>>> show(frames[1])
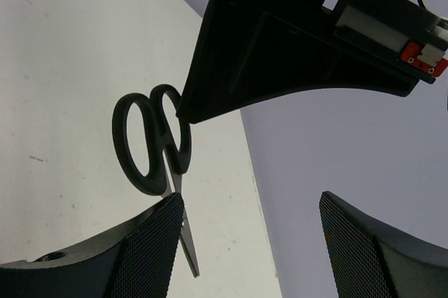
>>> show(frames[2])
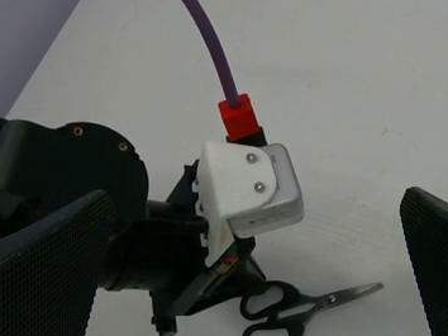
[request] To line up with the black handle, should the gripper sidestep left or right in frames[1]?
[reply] Left.
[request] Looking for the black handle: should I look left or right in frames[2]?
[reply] Right.
